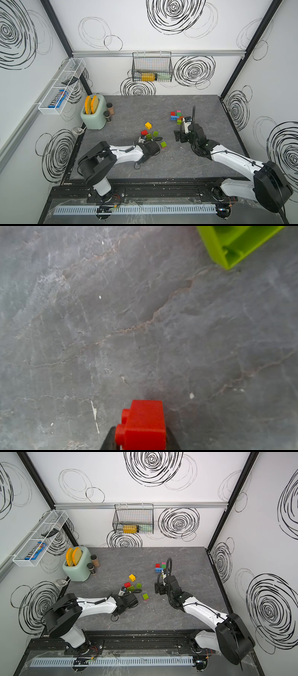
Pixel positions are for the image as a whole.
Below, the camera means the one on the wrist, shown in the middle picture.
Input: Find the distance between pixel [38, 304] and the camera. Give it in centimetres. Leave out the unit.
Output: 16.1
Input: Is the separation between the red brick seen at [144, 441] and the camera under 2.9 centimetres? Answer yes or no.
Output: no
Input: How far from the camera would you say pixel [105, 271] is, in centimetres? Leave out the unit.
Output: 12.7
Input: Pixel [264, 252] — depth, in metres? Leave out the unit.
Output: 0.087
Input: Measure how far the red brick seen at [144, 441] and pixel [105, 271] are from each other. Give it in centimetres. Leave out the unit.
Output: 11.4
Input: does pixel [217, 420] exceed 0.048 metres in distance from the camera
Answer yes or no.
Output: yes
